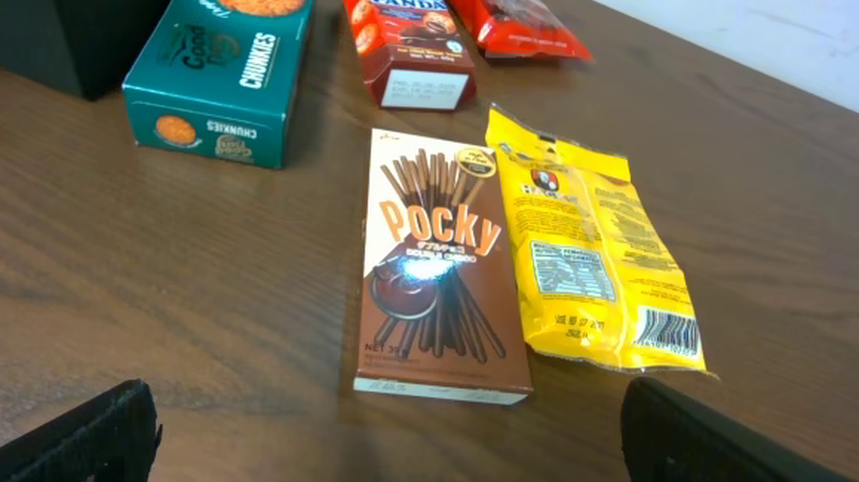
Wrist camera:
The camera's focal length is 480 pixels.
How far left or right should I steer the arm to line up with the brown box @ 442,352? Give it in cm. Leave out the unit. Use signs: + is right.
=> +2.6
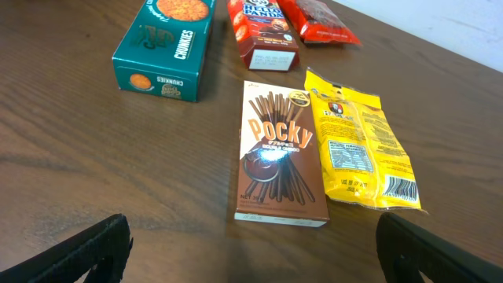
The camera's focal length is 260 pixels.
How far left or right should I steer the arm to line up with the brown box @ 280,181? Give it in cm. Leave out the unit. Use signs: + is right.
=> +2.5
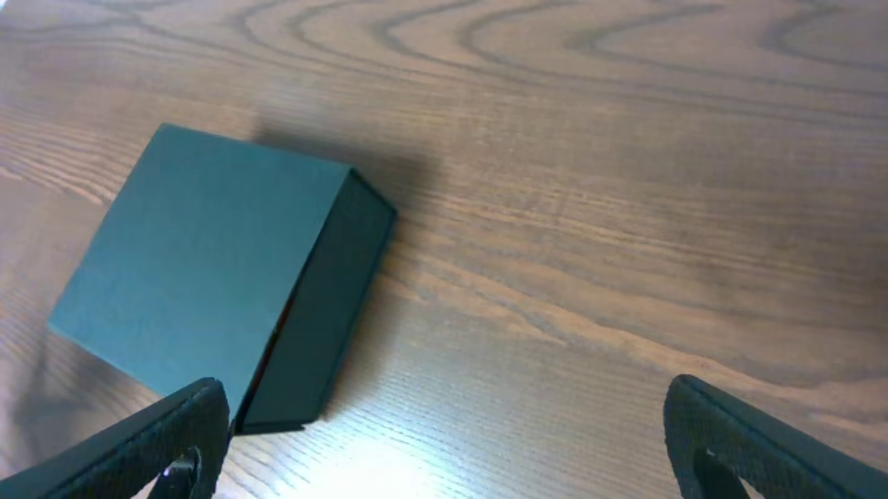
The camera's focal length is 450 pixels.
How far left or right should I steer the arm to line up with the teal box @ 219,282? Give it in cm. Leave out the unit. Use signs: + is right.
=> -14.9
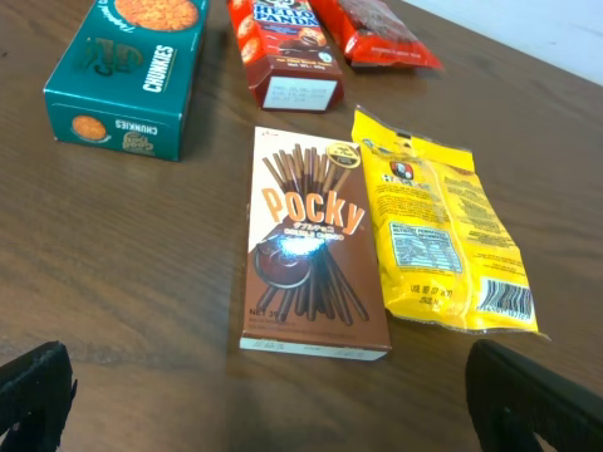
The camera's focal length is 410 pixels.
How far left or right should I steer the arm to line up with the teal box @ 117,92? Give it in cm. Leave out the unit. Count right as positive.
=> -8.7
